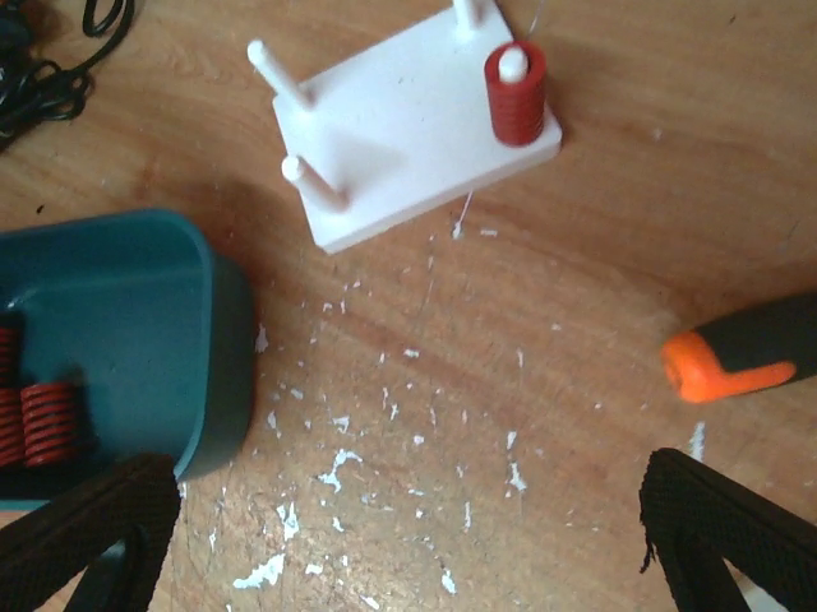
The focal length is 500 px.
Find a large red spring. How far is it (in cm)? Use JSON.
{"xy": [515, 66], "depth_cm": 23.4}
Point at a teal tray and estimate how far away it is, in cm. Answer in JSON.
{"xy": [125, 305], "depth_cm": 35.2}
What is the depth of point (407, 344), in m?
0.295
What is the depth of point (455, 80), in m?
0.306
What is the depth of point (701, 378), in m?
0.218
